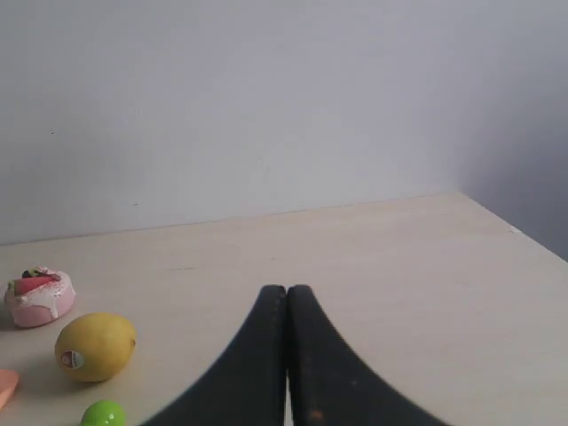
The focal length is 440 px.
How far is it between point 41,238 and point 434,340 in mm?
580

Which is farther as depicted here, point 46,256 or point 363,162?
point 363,162

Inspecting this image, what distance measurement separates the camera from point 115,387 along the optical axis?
396 millimetres

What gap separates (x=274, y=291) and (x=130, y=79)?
22.37 inches

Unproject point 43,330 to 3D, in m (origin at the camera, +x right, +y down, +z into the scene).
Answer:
(-0.259, 0.145, 0.477)

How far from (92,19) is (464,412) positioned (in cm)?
60.1

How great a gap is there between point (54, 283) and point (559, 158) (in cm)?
80.5

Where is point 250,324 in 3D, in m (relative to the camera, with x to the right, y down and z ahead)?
(-0.007, 0.027, 0.093)

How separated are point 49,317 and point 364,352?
0.340 meters

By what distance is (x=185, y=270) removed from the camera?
57.6 centimetres

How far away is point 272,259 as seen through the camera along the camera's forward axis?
58.8cm

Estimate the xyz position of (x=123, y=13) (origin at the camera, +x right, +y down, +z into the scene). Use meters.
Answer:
(-0.206, -0.237, 0.575)

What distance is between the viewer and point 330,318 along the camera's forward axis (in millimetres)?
469

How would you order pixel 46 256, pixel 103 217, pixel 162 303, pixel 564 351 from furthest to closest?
pixel 103 217 > pixel 46 256 > pixel 162 303 > pixel 564 351

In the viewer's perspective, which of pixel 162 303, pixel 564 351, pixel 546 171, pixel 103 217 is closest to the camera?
pixel 564 351

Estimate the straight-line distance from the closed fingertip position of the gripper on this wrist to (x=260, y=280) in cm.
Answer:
42.9

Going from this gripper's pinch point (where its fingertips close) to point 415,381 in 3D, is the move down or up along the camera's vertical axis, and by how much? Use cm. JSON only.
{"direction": "down", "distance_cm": 12.7}

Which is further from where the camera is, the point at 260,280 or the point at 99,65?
the point at 99,65

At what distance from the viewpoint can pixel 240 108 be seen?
64.8 cm

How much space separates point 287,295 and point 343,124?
23.52 inches

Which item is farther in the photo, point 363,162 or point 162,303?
point 363,162

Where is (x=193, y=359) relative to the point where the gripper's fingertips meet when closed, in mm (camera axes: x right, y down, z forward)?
(-87, 124, 302)

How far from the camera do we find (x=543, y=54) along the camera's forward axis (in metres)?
0.690

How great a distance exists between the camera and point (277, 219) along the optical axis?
706 mm

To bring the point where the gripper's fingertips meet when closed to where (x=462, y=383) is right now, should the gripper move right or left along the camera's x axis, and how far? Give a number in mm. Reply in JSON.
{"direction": "right", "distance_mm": 153}

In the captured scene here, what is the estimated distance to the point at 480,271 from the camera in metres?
0.540

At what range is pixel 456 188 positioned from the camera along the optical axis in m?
0.762
